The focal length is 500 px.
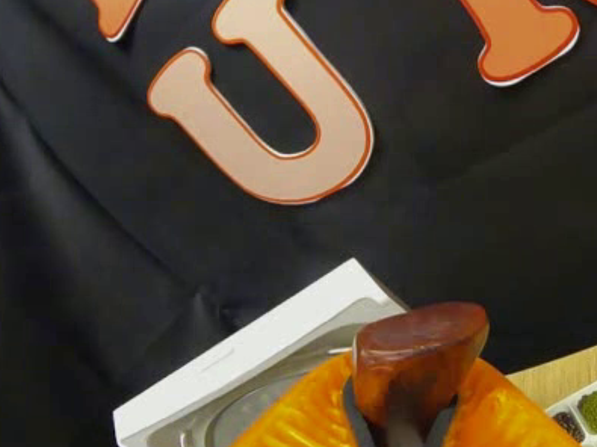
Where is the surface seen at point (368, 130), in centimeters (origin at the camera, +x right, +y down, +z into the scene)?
(8.5, -13.0, 58.2)

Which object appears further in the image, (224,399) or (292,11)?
(292,11)

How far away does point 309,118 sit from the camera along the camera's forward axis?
0.61 metres

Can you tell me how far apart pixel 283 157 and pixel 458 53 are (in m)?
0.30

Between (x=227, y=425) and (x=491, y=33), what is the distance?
1.558ft

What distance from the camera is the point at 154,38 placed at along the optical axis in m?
0.65

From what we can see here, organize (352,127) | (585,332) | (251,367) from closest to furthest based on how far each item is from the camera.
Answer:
1. (251,367)
2. (352,127)
3. (585,332)

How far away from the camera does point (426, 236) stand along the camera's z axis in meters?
0.65

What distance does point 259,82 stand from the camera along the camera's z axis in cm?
61.2

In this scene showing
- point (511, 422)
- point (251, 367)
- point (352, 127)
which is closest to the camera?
point (511, 422)

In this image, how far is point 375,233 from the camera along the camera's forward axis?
0.68 m

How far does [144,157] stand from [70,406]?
0.51 m

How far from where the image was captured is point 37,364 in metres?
0.68

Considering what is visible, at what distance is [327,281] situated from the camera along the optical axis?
0.28m

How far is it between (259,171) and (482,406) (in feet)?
2.05

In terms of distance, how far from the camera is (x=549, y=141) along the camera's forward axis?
0.49 metres

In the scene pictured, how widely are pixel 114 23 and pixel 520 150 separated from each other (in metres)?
0.64

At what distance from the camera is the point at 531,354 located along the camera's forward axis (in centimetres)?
72.0

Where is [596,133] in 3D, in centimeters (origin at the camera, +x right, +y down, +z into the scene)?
(33.3, -10.4, 45.9)

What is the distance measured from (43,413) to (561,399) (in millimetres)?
749

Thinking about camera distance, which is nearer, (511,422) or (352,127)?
(511,422)

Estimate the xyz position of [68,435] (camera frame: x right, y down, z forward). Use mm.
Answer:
(-381, 402, 642)

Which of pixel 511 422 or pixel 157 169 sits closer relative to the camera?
pixel 511 422
